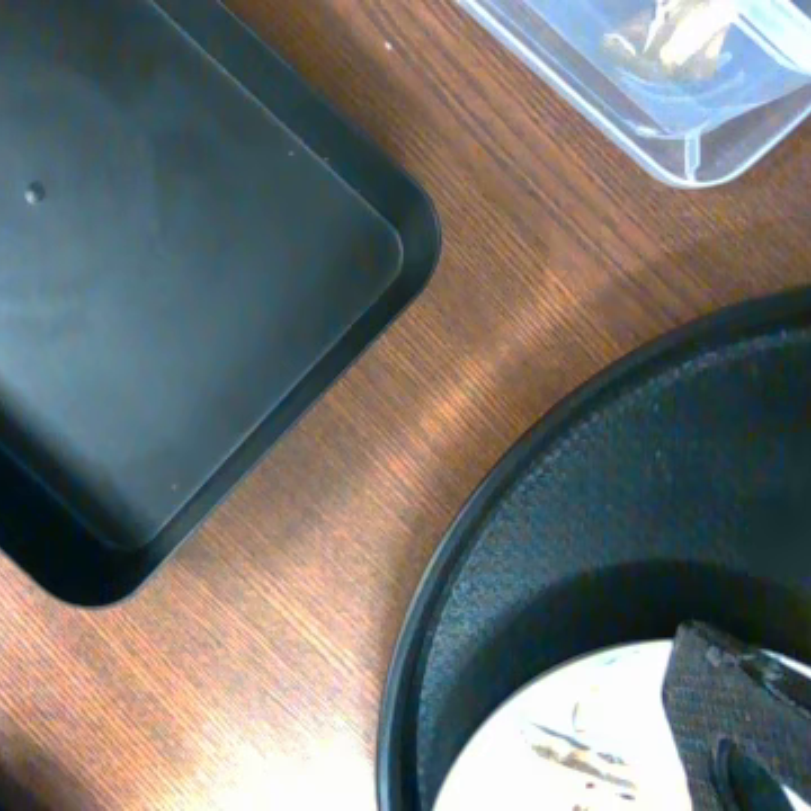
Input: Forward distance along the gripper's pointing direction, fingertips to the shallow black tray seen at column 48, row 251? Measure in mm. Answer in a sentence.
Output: In the gripper's forward direction, the gap from the tips to the shallow black tray seen at column 48, row 251 measures 209 millimeters.
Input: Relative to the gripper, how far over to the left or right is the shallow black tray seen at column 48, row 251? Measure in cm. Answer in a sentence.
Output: I need to move sideways to line up with the shallow black tray seen at column 48, row 251, and the move is 10.4 centimeters to the left.
